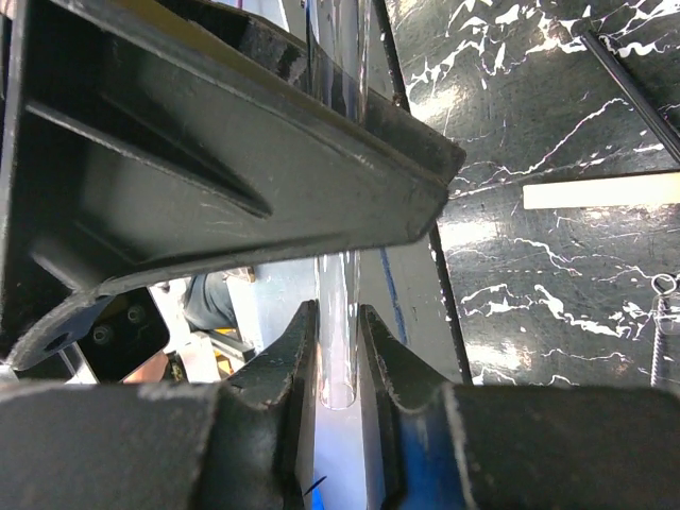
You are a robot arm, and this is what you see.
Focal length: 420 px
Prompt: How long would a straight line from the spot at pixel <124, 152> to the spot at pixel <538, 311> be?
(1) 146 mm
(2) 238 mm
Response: 2

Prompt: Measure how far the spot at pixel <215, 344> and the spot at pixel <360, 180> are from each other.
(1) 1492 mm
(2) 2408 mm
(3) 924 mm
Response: 3

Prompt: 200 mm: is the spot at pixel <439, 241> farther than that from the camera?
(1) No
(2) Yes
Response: 2

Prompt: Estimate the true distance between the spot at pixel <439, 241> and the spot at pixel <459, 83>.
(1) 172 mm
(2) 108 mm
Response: 2

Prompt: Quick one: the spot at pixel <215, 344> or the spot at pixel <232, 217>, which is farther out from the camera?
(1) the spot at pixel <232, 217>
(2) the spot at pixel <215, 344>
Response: 2

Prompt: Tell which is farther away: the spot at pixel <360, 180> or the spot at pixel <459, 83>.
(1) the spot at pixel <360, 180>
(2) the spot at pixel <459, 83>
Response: 2

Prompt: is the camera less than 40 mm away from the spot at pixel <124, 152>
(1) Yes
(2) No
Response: 2

